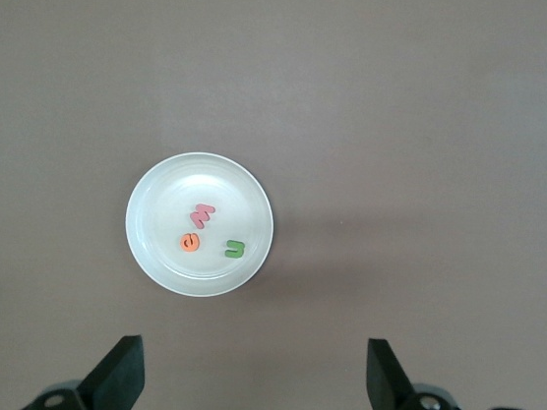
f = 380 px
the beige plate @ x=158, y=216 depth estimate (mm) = 534
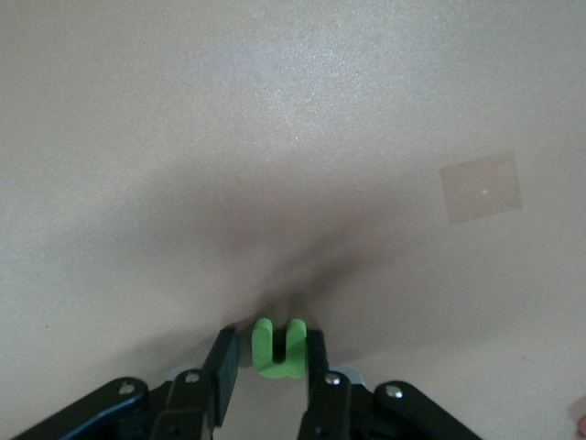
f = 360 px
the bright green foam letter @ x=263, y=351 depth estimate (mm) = 147
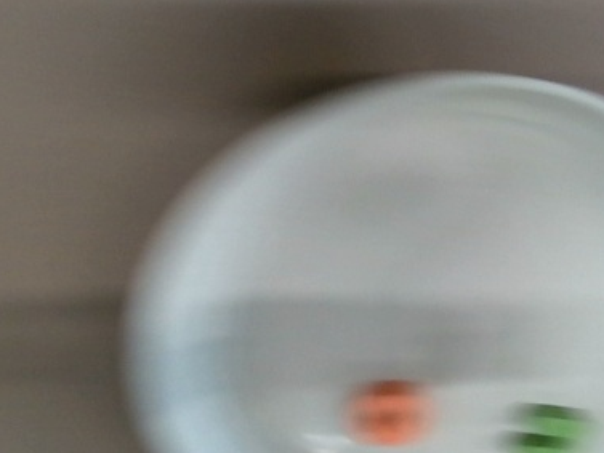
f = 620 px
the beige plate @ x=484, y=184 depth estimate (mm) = 192
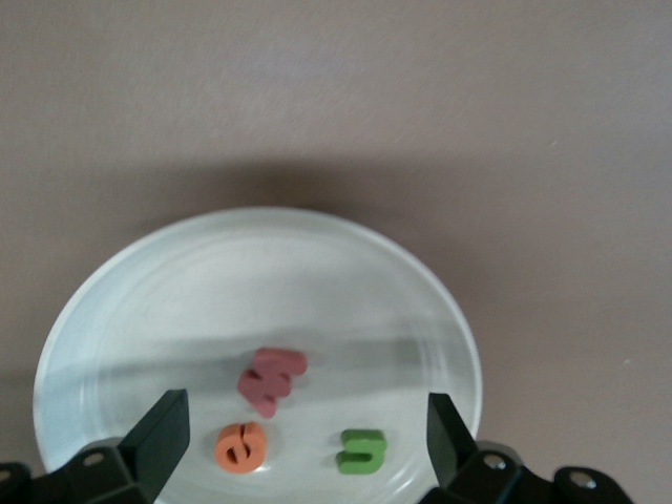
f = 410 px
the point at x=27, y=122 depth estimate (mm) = 165
